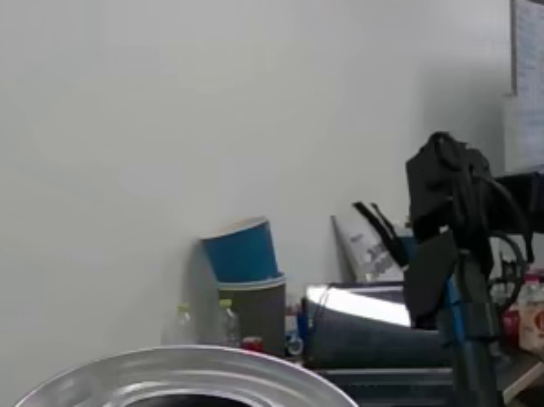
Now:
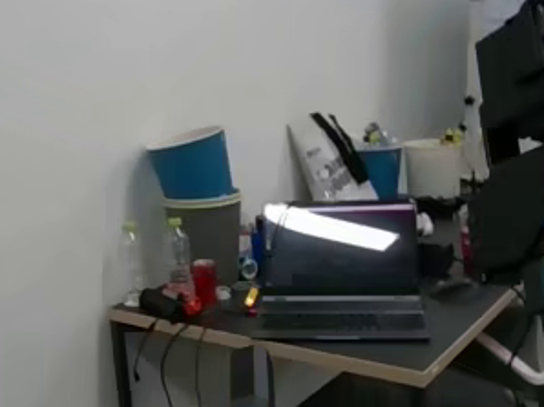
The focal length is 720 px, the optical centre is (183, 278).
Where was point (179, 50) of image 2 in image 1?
[229, 151]
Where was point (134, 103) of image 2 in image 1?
[188, 198]
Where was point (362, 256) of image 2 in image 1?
[399, 333]
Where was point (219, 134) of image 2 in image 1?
[265, 223]
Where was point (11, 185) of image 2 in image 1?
[81, 271]
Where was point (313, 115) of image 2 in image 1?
[355, 205]
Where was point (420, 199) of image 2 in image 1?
hidden
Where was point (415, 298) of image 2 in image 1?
[448, 370]
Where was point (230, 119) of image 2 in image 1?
[277, 210]
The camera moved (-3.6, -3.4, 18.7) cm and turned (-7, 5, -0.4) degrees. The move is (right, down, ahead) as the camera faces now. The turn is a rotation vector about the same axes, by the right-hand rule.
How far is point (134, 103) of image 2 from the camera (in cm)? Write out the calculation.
In image 1: (188, 198)
Lens distortion: small
With the camera's turn undone = (188, 198) rotated by (7, -5, 0.4) degrees = (125, 107)
Disparity in x = 125 − 134 = -9 px, too small to triangulate
Estimated depth ≈ 172.5 cm
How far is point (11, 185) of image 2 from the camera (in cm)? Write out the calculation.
In image 1: (81, 271)
Lens distortion: small
With the camera's turn undone = (81, 271) rotated by (7, -5, 0.4) degrees = (15, 181)
Disparity in x = 15 − 11 = 4 px, too small to triangulate
Estimated depth ≈ 147.6 cm
